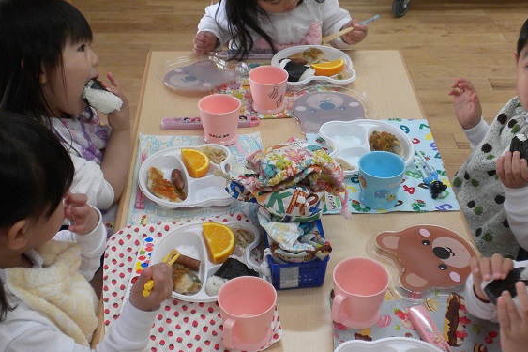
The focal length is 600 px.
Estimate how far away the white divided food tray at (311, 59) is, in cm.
167.6
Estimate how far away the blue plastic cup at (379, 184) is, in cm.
122.8
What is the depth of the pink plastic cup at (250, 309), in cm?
98.6
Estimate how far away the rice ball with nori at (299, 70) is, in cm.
161.6
